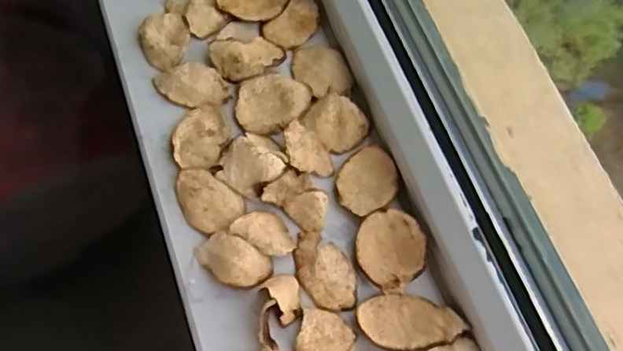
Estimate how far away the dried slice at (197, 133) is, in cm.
42.5
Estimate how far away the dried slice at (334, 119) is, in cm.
42.7
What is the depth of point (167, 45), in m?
0.448
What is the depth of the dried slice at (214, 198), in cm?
40.4
